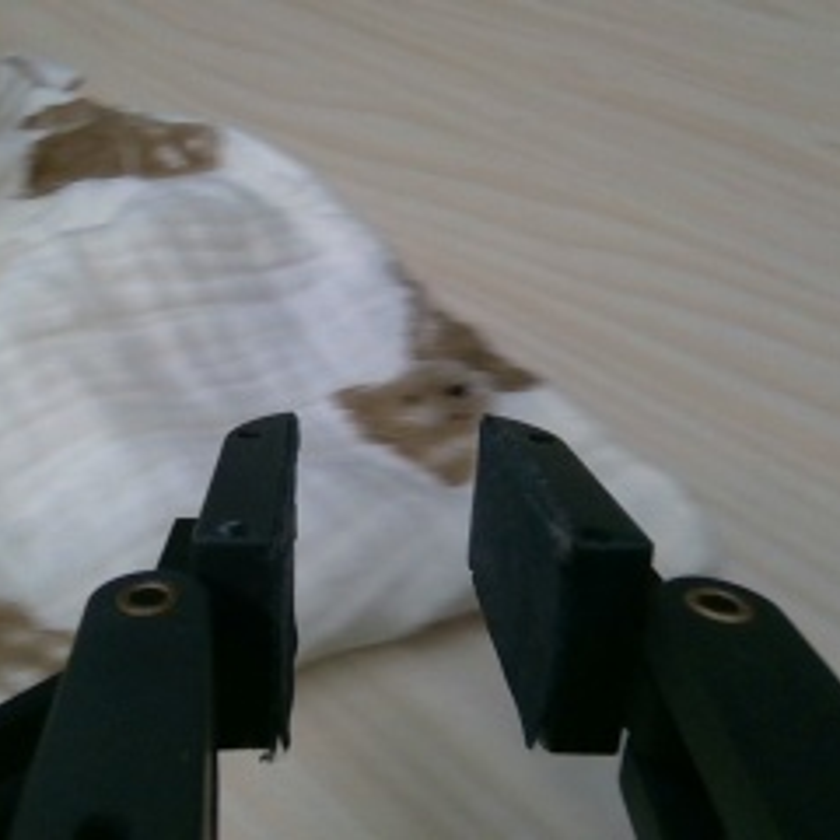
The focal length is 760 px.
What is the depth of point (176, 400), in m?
0.175
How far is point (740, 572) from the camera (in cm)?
15.5
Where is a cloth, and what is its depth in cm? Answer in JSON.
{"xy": [85, 285], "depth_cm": 17.9}
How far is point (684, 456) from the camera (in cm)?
17.0
